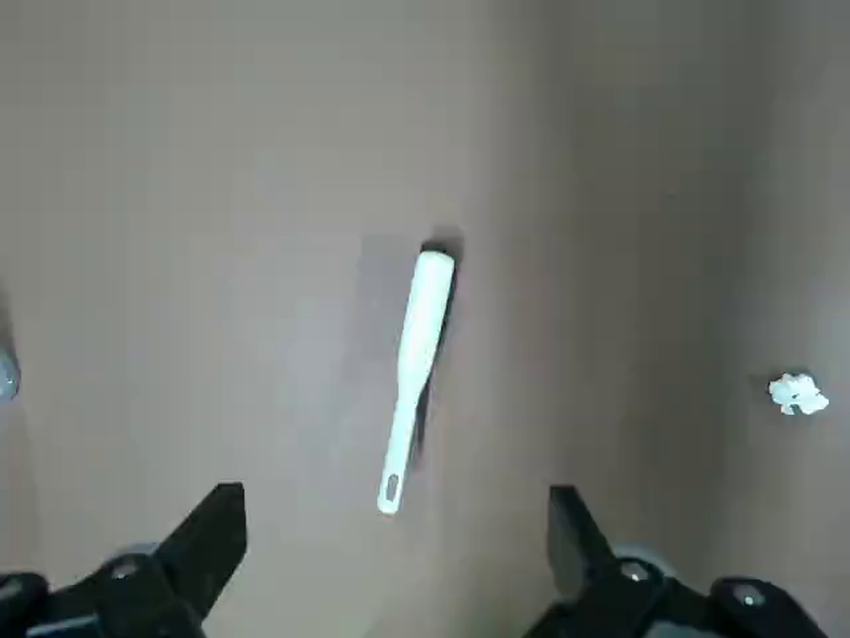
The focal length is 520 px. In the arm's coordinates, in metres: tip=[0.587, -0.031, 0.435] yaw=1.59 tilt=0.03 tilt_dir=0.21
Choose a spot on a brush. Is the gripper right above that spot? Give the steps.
Brush: at (415, 359)
Going straight down, the gripper lands at: (423, 315)
Error right in the image ≈ -0.010 m
Error up in the image ≈ -0.050 m
Image right, in the arm's axes = (cos(yaw), sin(yaw)) = (cos(1.59), sin(1.59)) = (-0.019, 1.000)
Image up, in the arm's axes = (-sin(yaw), cos(yaw)) = (-1.000, -0.019)
Move = error right × image right + error up × image up = -0.010 × (-0.019, 1.000) + (-0.050) × (-1.000, -0.019) = (0.050, -0.009) m
Goal = tip + move = (0.587, -0.031) + (0.050, -0.009) = (0.637, -0.040) m
Length of the move = √(0.050² + (-0.009)²) = 0.051 m
Lined up (within 0.02 m)? 0.051 ≥ 0.02, so no
